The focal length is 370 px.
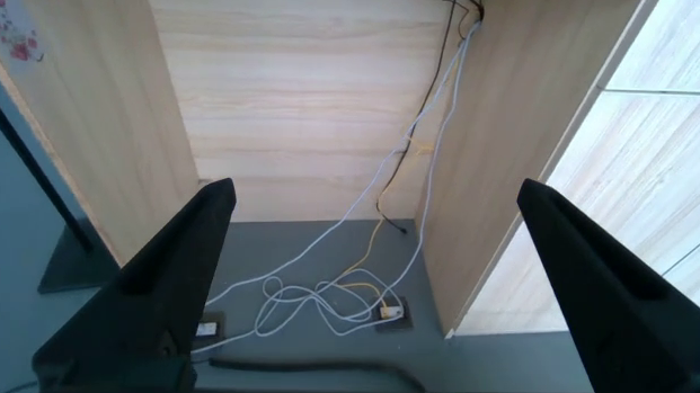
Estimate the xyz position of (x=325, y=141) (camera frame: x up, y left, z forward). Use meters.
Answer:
(0.162, 0.072, 1.147)

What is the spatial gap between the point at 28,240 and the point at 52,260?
134mm

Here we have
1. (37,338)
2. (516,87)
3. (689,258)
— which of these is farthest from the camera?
(37,338)

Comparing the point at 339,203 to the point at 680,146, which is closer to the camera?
the point at 680,146

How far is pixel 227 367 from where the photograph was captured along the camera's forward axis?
1037 mm

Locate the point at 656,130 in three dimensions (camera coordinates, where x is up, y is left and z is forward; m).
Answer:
(0.100, -0.461, 0.573)

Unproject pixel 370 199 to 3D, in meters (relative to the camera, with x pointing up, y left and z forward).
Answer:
(-0.015, -0.073, 1.325)

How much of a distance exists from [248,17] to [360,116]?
0.381 metres

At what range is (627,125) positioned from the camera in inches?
22.18

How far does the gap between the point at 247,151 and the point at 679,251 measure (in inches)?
43.27

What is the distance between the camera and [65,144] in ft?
1.951

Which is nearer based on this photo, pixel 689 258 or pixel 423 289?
pixel 689 258

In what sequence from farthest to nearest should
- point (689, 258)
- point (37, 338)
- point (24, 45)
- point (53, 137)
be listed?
point (37, 338) > point (689, 258) > point (53, 137) > point (24, 45)

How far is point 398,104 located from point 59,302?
1150mm

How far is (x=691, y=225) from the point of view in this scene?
75.6 centimetres

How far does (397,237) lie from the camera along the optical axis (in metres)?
1.335

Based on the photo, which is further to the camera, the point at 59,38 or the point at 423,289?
the point at 423,289

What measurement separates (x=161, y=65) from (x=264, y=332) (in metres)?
0.756

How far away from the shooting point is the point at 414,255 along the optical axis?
50.77 inches

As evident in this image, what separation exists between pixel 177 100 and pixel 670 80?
40.14 inches

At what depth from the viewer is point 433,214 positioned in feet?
3.924

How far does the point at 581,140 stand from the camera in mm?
580

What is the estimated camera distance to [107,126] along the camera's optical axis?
2.294ft
